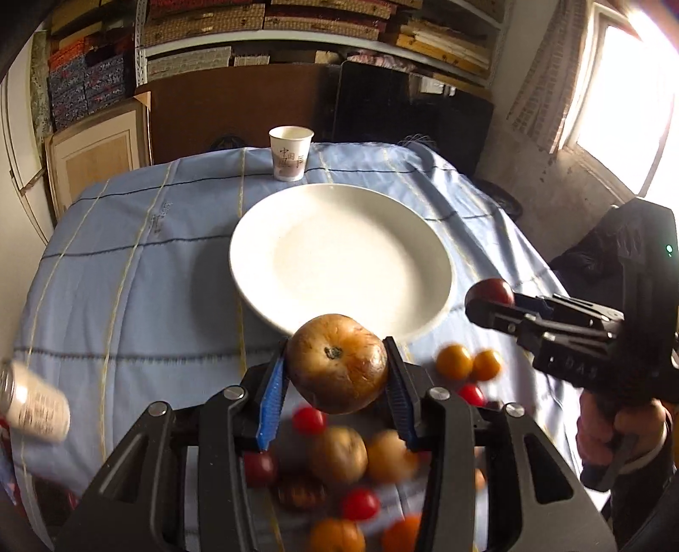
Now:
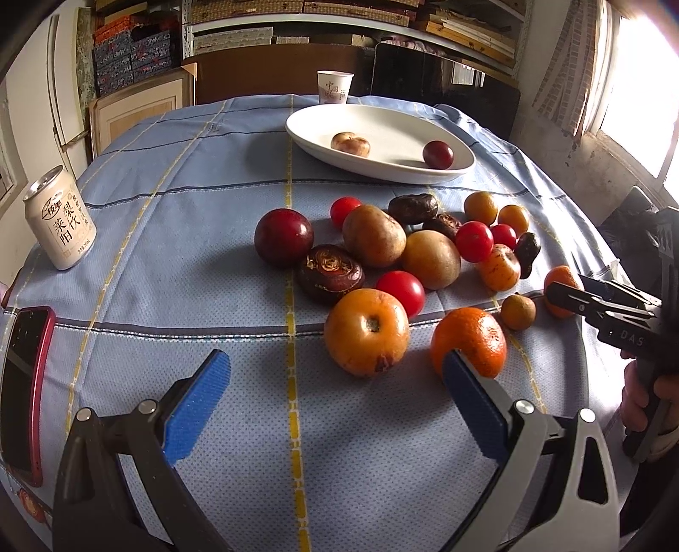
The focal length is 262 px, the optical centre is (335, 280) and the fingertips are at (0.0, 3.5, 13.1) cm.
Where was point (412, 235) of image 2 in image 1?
[372, 448]
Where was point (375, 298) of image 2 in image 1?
[339, 536]
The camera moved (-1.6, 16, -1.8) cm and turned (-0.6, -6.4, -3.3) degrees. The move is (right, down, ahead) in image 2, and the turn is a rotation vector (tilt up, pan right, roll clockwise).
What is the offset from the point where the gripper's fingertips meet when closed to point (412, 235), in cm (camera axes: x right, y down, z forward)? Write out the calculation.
Match in image 1: (372, 448)
Lens distortion: too large to triangulate
Estimated depth ≈ 18.2 cm
Right of the camera ≈ 5.5 cm
Down from the camera ≈ -3.2 cm
Offset = (right, down, depth) − fingertips = (5.5, -3.2, 18.2) − (0.0, 3.5, 13.1) = (5.5, -6.7, 5.1) cm
Would the fingertips close on that exact spot? no
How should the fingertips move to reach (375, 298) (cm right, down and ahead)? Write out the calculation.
Match in image 1: (339, 536)
Lens distortion: too large to triangulate
Estimated depth ≈ 13.0 cm
Right of the camera = (x − centre x) × depth / focal length = (375 − 335) × 13.0 / 262 = 2.0 cm
Down from the camera = (y − centre y) × depth / focal length = (298 − 280) × 13.0 / 262 = 0.9 cm
Offset = (right, down, depth) − fingertips = (2.0, 0.9, 13.0) − (0.0, 3.5, 13.1) = (2.0, -2.6, -0.1) cm
Would the fingertips close on that exact spot? no
